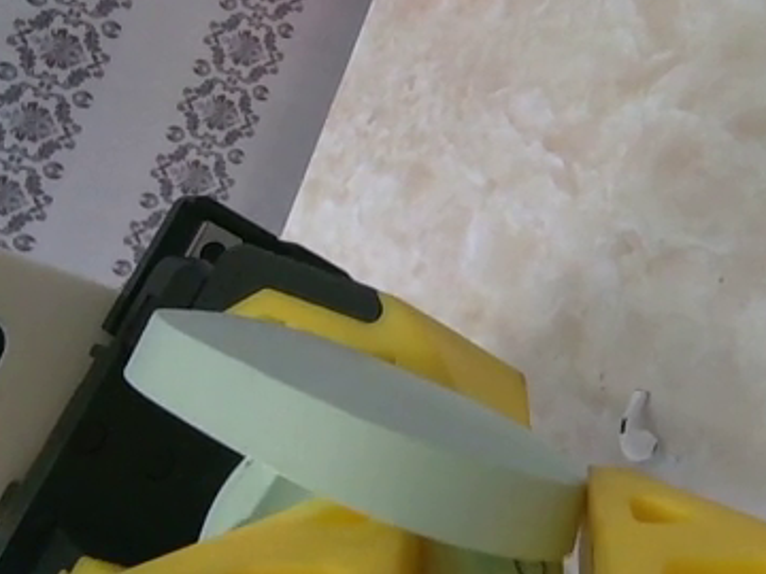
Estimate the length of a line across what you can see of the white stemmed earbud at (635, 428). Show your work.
True size ≈ 2.8 cm
Opposite edges: (629, 401), (644, 461)
Size in pixels = √((644 − 629)² + (461 − 401)²) = 62 px
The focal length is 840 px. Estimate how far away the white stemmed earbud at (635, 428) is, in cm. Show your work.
Distance = focal length × true size / size in pixels = 840 × 2.8 / 62 = 37.9 cm
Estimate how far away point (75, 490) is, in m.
0.152
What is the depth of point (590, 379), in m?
0.426
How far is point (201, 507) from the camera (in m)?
0.163
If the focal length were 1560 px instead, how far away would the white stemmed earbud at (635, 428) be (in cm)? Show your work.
Distance = focal length × true size / size in pixels = 1560 × 2.8 / 62 = 70.5 cm
